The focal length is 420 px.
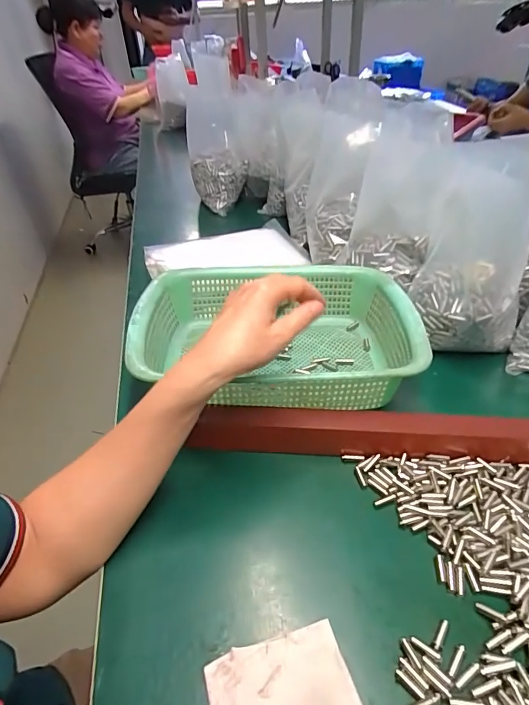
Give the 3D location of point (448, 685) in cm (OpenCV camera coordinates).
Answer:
(11.4, 20.7, 25.2)

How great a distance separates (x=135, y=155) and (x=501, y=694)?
89.32 inches

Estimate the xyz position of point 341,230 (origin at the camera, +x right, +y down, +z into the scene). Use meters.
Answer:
(0.122, -0.191, 0.670)

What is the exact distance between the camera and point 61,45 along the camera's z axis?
179.9 centimetres

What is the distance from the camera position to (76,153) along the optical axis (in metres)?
2.130

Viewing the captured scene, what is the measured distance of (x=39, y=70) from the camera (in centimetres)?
187.3

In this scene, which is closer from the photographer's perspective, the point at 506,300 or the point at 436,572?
the point at 436,572

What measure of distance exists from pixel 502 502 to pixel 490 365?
8.31 inches

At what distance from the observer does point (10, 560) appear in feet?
0.928

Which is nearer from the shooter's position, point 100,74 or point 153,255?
point 153,255

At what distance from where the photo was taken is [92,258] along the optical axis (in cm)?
262.0

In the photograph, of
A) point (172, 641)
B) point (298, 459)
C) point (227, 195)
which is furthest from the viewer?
point (227, 195)

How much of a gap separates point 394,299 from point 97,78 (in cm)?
193.8

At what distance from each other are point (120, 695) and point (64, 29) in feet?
7.578

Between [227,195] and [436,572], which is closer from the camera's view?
[436,572]

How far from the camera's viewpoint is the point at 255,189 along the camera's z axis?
94.8 centimetres

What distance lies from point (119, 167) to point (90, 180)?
0.185 metres

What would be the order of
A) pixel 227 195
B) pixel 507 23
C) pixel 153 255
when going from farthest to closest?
pixel 507 23 → pixel 227 195 → pixel 153 255

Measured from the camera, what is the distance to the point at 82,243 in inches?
100.34

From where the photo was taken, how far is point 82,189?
2.242m

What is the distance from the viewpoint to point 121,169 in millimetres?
2154

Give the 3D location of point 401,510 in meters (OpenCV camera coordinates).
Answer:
(0.116, 0.134, 0.351)

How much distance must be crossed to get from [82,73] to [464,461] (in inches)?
85.11
